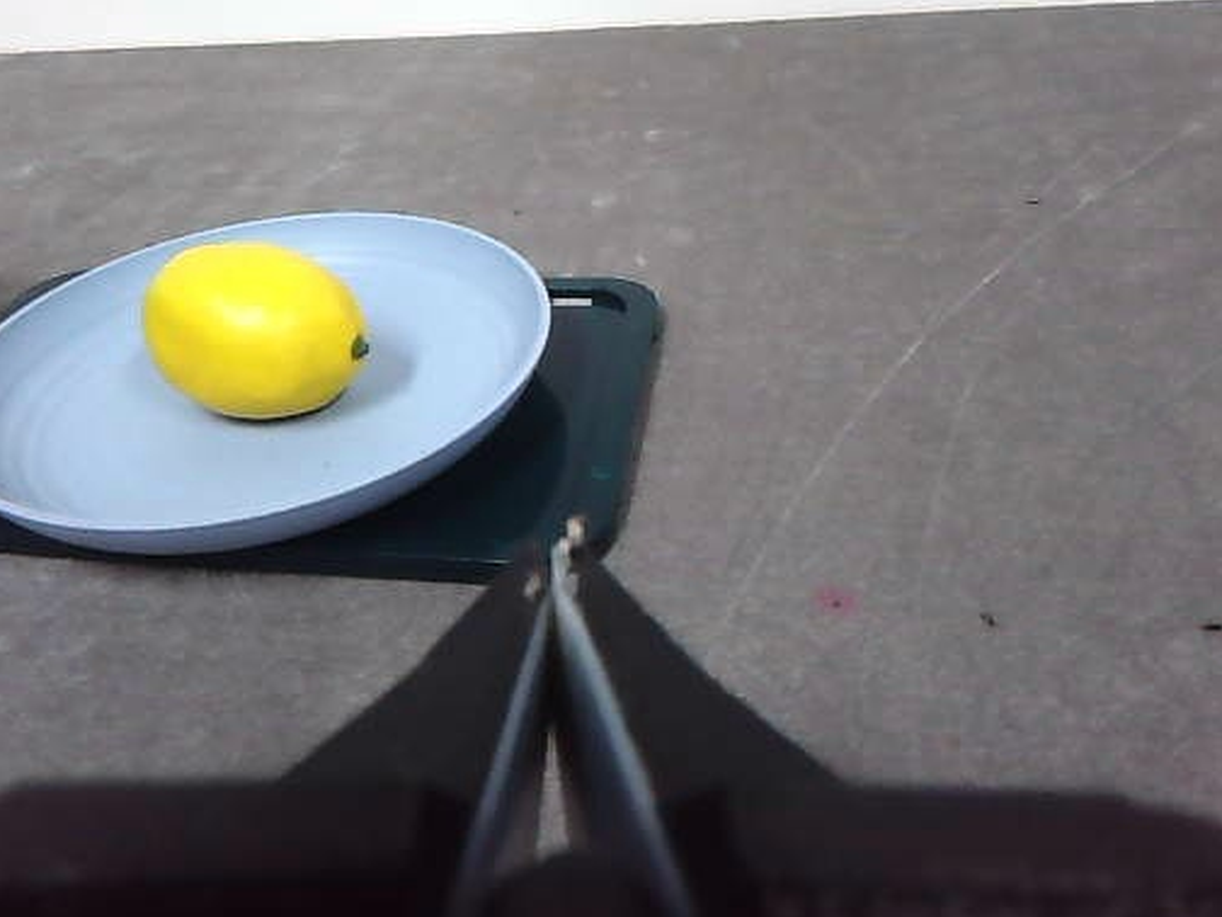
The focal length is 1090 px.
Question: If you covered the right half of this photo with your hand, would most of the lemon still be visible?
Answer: Yes.

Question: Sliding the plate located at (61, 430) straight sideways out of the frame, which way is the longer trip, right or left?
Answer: Right.

